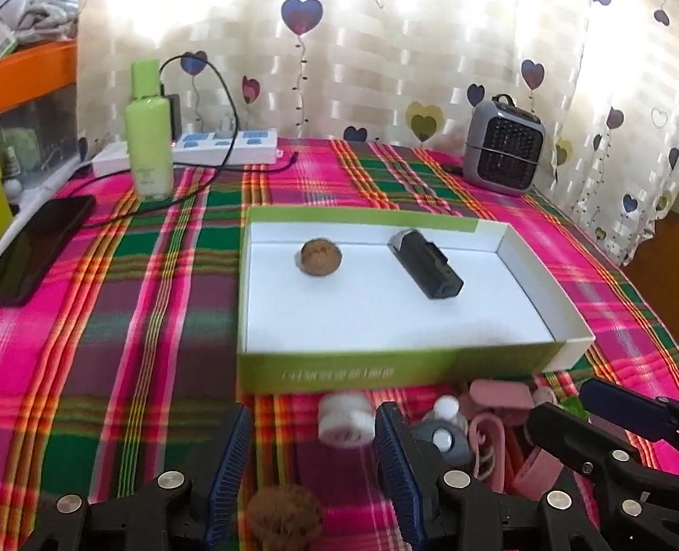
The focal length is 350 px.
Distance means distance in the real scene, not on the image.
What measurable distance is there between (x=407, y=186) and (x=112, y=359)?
1.228ft

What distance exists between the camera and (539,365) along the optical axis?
208mm

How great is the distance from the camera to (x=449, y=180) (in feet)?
1.581

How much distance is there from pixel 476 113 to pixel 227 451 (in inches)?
19.65

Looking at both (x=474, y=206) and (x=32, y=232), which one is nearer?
(x=32, y=232)

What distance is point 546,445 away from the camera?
0.113 m

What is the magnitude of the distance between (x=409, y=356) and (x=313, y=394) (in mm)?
56

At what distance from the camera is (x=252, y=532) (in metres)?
0.121

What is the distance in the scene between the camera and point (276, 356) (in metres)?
0.159

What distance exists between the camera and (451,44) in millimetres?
504

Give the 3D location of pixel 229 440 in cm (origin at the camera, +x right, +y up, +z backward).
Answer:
(-3.0, -4.5, -8.5)

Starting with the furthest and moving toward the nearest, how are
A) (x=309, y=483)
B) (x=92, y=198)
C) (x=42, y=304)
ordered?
1. (x=92, y=198)
2. (x=42, y=304)
3. (x=309, y=483)

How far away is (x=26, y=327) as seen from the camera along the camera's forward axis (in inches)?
7.14

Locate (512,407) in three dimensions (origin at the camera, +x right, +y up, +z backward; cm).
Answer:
(9.8, -7.0, -16.9)

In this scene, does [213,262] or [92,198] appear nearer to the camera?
[213,262]

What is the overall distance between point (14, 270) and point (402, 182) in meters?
0.442

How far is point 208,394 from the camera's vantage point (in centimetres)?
17.3

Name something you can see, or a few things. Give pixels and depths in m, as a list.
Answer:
- plaid cloth (83,391): 0.157 m
